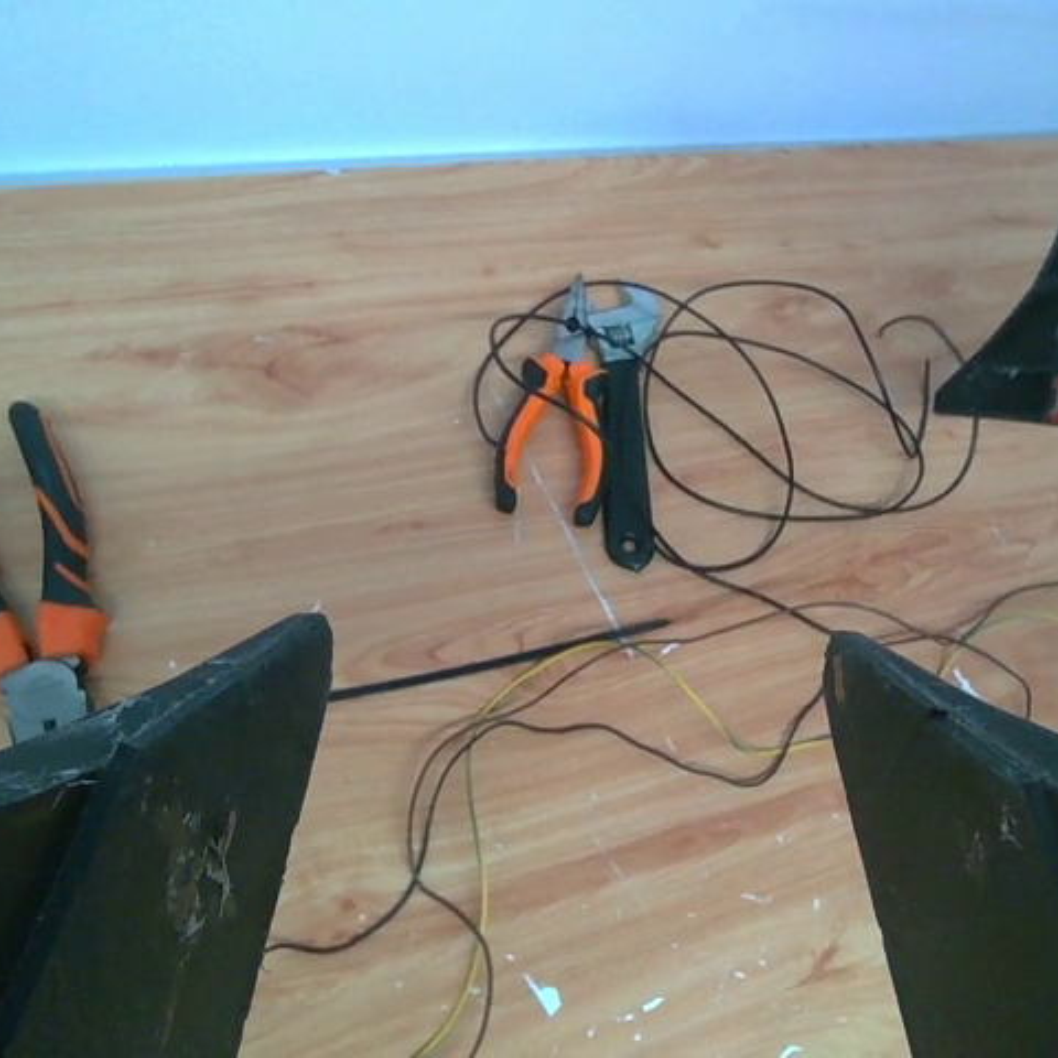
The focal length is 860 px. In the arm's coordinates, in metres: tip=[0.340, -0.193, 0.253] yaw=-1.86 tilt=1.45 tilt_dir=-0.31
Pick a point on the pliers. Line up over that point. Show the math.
Pliers: pixel (38, 677)
Going straight down, the gripper lands at: (488, 894)
Gap right in the image ≈ -0.186 m
Gap up in the image ≈ 0.067 m
Image right, in the arm's axes = (cos(yaw), sin(yaw)) = (cos(-1.86), sin(-1.86)) = (-0.285, -0.958)
Image up, in the arm's axes = (-sin(yaw), cos(yaw)) = (0.958, -0.285)
Move = gap right × image right + gap up × image up = -0.186 × (-0.285, -0.958) + 0.067 × (0.958, -0.285) = (0.117, 0.159) m
Goal = tip + move = (0.340, -0.193) + (0.117, 0.159) = (0.457, -0.034) m
Distance to move = √(0.117² + 0.159²) = 0.197 m
Lined up already (within 0.02 m)? 0.197 ≥ 0.02, so no
